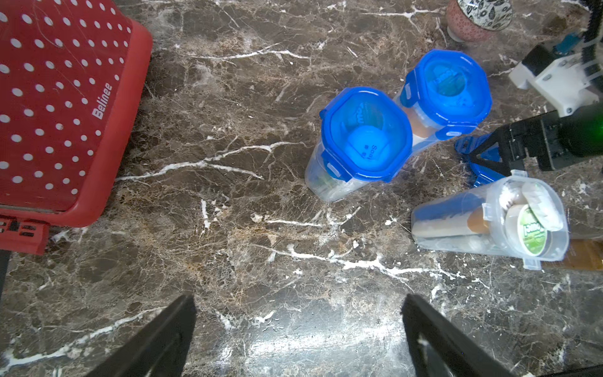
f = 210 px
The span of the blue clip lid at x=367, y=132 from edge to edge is 8.5 centimetres.
